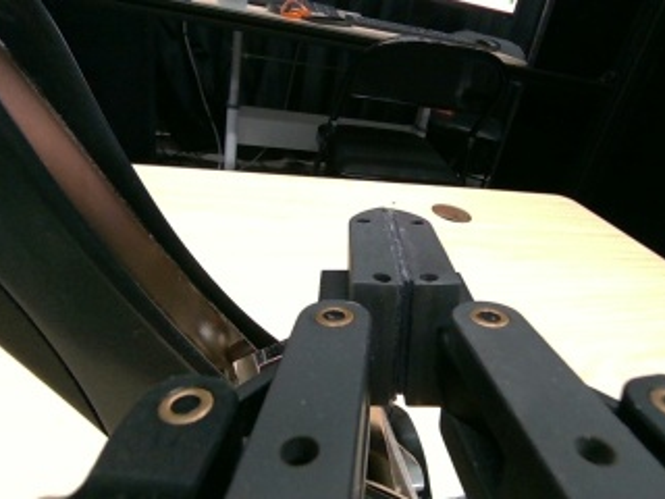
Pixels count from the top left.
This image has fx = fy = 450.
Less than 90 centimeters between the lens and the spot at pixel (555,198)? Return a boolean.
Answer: true
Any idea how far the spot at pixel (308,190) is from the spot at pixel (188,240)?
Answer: Just about 17.5 centimeters.
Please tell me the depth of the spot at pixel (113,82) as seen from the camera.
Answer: Maybe 151.8 centimeters.
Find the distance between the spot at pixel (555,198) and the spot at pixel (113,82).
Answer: Just about 144.2 centimeters.
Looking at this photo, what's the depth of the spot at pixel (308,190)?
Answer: Roughly 52.6 centimeters.
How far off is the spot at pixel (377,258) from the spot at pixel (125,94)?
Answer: ~168.3 centimeters
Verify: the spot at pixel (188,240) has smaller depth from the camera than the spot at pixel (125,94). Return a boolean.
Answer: true
